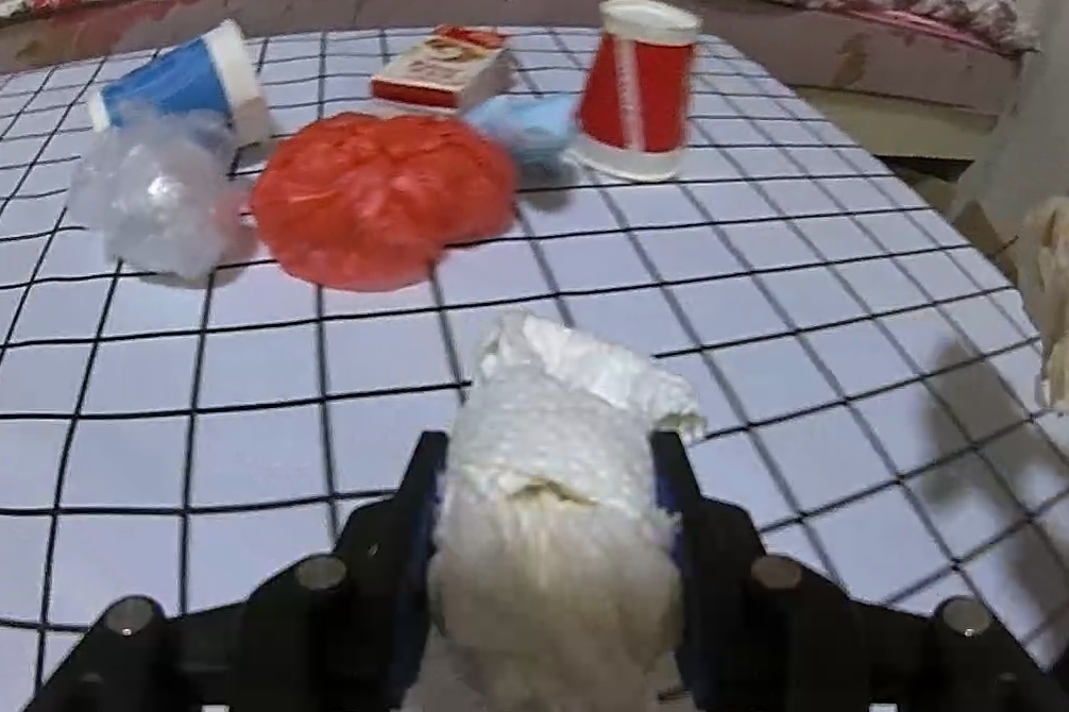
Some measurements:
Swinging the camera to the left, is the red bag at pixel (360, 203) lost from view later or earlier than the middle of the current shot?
Later
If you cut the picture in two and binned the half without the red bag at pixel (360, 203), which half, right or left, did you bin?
Right
